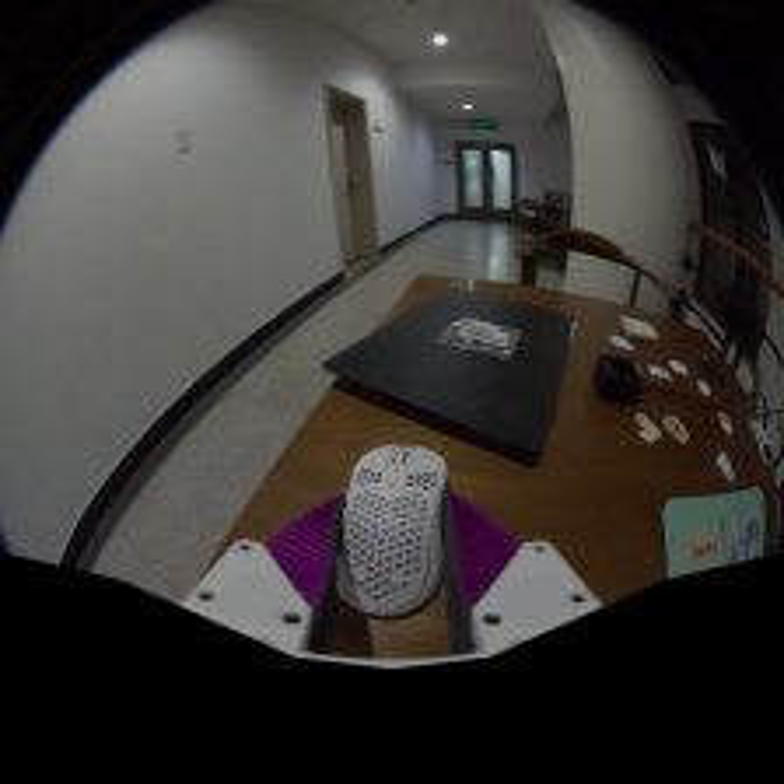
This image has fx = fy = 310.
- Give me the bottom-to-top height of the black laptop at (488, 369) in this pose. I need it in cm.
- 1.6 cm
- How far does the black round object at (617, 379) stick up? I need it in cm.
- 3.2 cm
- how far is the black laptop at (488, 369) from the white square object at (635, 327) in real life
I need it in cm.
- 30.6 cm
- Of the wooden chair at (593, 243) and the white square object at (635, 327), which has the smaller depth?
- the white square object
